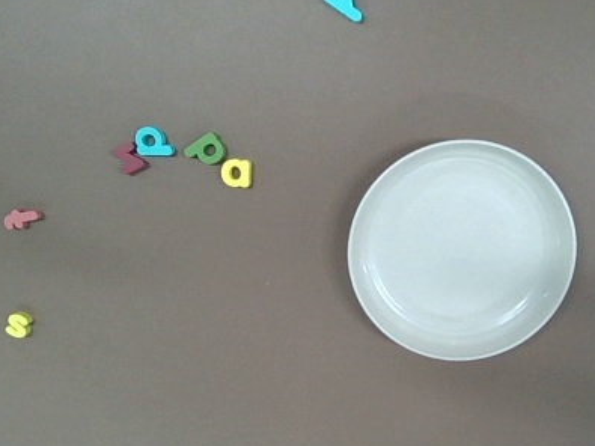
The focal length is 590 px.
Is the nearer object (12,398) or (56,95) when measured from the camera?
(56,95)

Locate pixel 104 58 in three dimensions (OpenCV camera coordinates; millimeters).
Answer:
(-163, -141, 540)

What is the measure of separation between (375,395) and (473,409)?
98mm

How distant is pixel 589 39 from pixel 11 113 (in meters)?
0.506

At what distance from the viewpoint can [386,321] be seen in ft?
1.723

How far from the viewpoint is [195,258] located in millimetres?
563

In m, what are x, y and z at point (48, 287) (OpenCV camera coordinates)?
(-0.238, 0.063, 0.594)

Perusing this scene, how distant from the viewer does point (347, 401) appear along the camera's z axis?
0.565m

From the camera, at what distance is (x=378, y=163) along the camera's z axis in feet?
1.695

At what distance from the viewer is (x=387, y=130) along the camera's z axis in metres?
0.510

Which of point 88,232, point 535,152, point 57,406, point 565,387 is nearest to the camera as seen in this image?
point 535,152

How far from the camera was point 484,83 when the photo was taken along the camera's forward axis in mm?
489

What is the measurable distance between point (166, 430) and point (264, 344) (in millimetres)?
145

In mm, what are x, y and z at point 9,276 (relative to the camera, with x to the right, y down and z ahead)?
(-276, 53, 598)

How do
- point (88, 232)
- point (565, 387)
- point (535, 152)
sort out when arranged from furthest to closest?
point (88, 232) > point (565, 387) > point (535, 152)

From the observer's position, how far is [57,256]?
58.6 centimetres

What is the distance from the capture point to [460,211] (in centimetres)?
50.6

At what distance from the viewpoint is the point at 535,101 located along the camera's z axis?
484 mm

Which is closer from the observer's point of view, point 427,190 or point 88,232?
point 427,190

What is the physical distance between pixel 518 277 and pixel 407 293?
102mm

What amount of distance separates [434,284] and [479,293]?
43mm

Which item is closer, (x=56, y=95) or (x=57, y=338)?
(x=56, y=95)
